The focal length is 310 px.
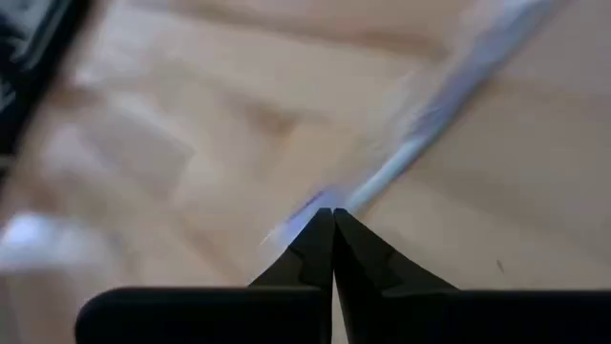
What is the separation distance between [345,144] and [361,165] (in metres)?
0.014

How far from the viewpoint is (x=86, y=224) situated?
0.789ft

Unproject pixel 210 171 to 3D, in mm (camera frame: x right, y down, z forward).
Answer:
(-59, -2, 188)

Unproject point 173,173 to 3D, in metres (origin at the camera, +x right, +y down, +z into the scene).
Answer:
(-0.089, -0.001, 0.205)

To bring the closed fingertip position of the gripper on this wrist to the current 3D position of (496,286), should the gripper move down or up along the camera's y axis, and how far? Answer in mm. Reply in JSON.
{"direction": "down", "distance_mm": 18}

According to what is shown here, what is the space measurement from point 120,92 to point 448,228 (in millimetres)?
287

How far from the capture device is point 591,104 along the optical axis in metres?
0.104

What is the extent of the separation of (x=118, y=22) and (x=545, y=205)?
392 millimetres

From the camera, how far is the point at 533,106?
113mm

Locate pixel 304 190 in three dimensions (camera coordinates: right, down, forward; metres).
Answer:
(-0.002, 0.008, 0.151)

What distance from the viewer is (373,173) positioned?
0.446 ft

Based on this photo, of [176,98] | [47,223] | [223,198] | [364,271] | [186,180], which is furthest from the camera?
[47,223]

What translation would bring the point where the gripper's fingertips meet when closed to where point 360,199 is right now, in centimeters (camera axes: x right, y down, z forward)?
(1.3, -0.8, 2.6)

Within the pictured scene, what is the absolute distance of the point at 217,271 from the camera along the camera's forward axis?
0.163 m

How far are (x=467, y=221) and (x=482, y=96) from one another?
2.00 inches

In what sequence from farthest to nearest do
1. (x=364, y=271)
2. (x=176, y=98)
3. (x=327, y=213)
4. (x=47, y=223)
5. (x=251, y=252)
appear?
(x=47, y=223), (x=176, y=98), (x=251, y=252), (x=327, y=213), (x=364, y=271)

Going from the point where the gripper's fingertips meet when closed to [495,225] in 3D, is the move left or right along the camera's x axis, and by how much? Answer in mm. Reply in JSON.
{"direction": "right", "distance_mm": 56}

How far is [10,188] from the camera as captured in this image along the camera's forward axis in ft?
1.102

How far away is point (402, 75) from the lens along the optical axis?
0.469 ft

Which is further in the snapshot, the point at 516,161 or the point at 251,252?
the point at 251,252

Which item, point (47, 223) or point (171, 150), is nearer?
point (171, 150)

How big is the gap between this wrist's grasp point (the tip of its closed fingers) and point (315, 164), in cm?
4.9

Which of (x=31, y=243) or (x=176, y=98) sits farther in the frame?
(x=31, y=243)

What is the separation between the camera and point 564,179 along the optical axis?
0.335ft

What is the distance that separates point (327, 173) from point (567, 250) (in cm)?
9.2

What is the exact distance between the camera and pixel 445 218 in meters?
0.117

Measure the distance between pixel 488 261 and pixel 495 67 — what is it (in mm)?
76
